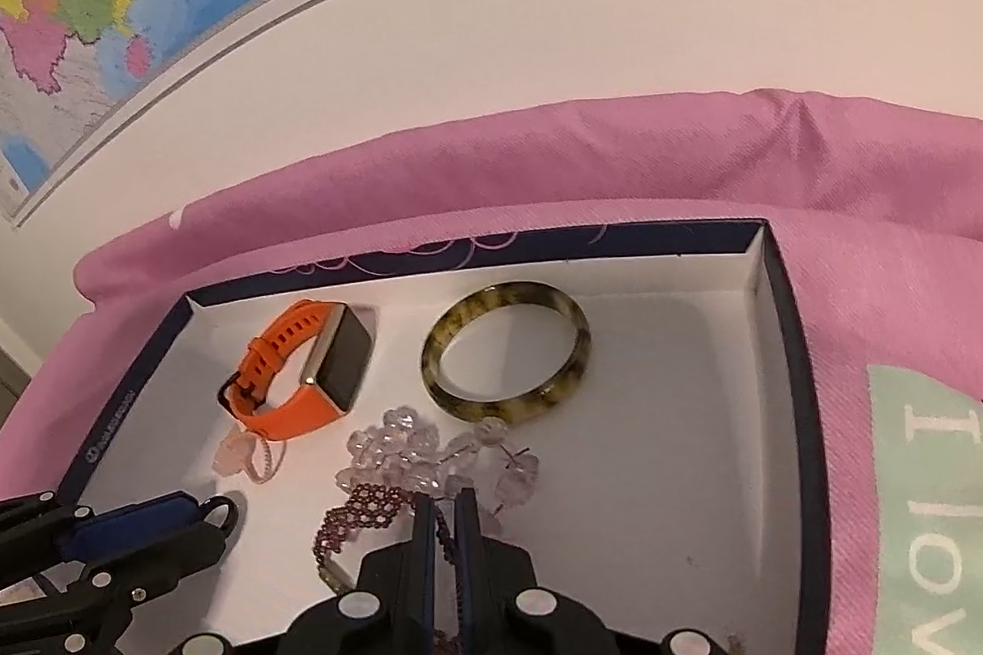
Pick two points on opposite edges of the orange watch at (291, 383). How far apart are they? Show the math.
Physical span ≈ 6.2 cm
Edge pixels: (244, 426), (360, 321)
Apparent span = √((360 - 244)² + (426 - 321)²) = 156 px
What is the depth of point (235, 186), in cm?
32.9
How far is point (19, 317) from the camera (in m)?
0.873
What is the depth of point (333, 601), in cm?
7.7
